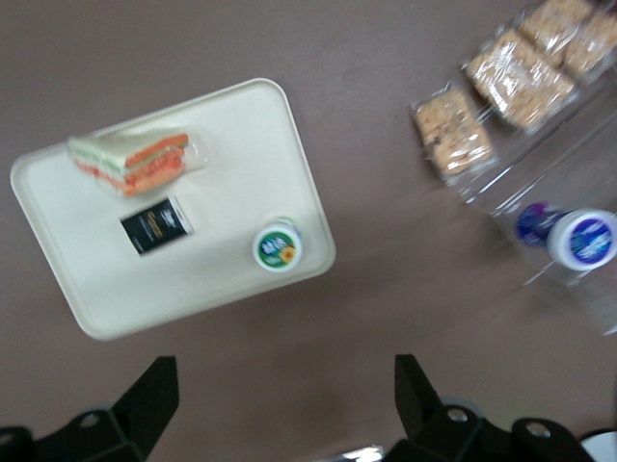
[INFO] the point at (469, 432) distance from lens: 9 cm
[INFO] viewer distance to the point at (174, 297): 52 cm
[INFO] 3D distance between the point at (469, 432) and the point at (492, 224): 47 cm
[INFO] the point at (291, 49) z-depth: 46 cm
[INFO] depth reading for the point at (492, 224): 50 cm
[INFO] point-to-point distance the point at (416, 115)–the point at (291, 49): 18 cm
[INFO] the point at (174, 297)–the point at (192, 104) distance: 26 cm
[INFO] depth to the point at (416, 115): 46 cm
